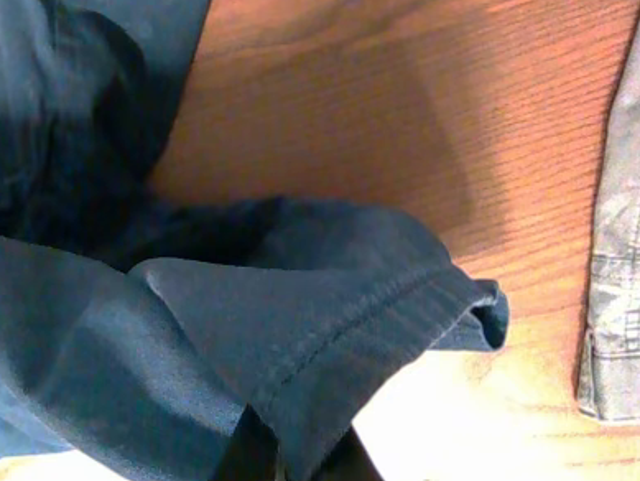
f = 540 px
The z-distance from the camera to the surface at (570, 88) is 0.283 m.
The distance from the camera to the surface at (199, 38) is 0.287 m.
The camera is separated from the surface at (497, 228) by 0.298 m.
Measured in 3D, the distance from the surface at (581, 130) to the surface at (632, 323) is 0.105 m.
